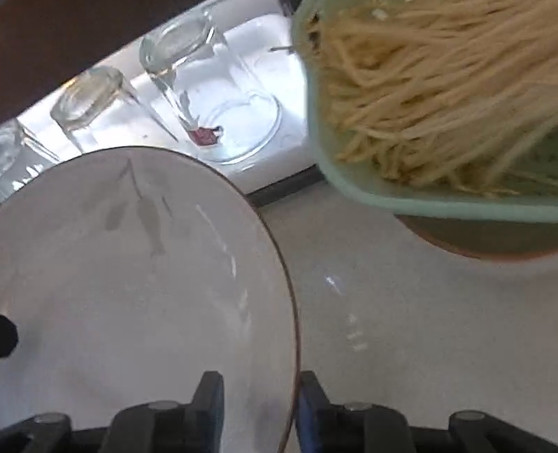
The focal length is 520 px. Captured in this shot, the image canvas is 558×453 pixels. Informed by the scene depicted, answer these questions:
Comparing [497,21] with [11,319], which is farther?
[11,319]

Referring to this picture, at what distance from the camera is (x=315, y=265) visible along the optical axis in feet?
0.89

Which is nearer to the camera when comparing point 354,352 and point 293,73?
point 354,352

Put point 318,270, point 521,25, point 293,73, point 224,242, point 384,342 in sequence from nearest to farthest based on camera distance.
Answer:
1. point 521,25
2. point 224,242
3. point 384,342
4. point 318,270
5. point 293,73

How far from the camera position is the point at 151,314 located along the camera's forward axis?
0.19 meters

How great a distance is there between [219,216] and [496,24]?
0.11 m

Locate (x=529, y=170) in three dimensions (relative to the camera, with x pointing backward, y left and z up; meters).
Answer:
(-0.165, -0.087, 0.020)

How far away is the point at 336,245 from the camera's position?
0.893 ft

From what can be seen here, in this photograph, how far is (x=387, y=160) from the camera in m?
0.18

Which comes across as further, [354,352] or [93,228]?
[354,352]

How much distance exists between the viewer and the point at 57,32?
0.26 meters

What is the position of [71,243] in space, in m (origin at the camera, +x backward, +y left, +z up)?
(-0.200, 0.085, -0.006)

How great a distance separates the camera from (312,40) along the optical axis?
185 mm

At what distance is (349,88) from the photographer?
0.592 ft

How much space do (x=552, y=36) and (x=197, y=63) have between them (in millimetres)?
203

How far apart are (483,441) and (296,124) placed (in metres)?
0.24

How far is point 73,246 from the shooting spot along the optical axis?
0.657 ft

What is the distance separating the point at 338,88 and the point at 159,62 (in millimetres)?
141

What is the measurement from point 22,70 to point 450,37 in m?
0.24

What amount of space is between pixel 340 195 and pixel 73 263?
151mm

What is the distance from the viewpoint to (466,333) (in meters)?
0.22

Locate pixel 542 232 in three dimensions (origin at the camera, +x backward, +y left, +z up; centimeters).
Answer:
(-16.1, -9.0, -0.1)

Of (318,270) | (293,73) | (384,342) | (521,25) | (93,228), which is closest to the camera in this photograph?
(521,25)
